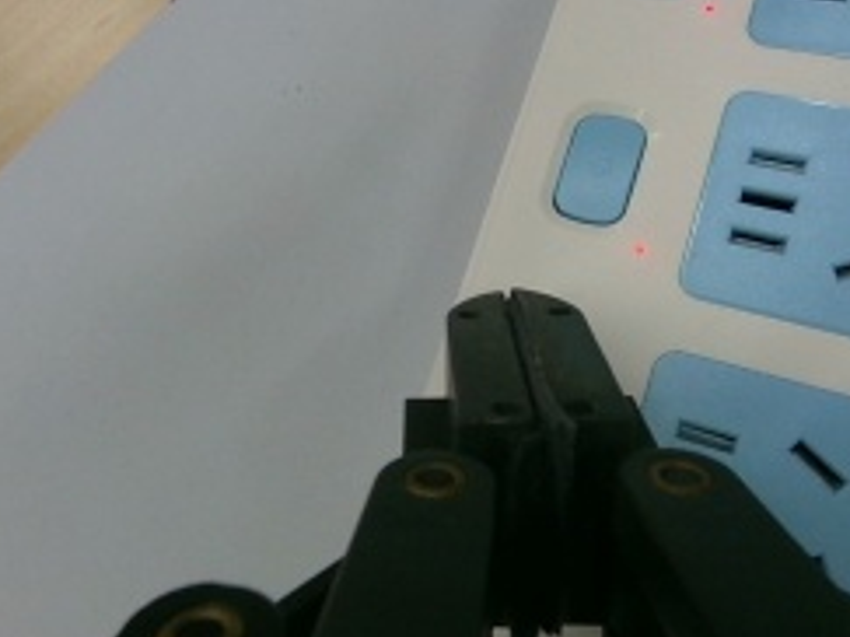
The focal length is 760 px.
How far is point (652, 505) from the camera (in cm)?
6.8
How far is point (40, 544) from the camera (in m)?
0.157
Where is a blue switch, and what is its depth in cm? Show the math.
Position in the image: (599, 166)
Edge pixels: (583, 223), (614, 115)
Size in the image = sqrt((614 - 583)^2 + (223 - 115)^2) = 112 px
Physical size: about 1.8 cm
Distance from the camera = focal length * physical size / size in the image = 760 * 1.8 / 112 = 12.2 cm
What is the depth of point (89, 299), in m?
0.171
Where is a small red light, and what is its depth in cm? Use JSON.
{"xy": [641, 250], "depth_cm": 11.3}
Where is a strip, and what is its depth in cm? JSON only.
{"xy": [617, 43], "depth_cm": 12.3}
